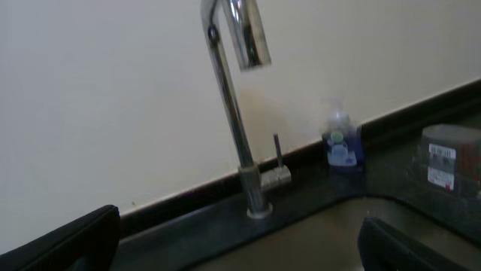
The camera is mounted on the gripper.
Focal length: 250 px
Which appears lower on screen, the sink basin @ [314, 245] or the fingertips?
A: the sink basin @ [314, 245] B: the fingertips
A: the sink basin @ [314, 245]

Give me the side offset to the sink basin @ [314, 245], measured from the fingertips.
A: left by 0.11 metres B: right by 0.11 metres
B: right by 0.11 metres

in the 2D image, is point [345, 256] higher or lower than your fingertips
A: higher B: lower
B: lower

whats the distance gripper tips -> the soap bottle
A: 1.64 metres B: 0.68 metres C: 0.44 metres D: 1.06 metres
C: 0.44 metres

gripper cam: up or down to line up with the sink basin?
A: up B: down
B: down

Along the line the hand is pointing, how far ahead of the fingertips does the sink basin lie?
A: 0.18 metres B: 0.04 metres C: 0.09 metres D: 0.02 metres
A: 0.18 metres

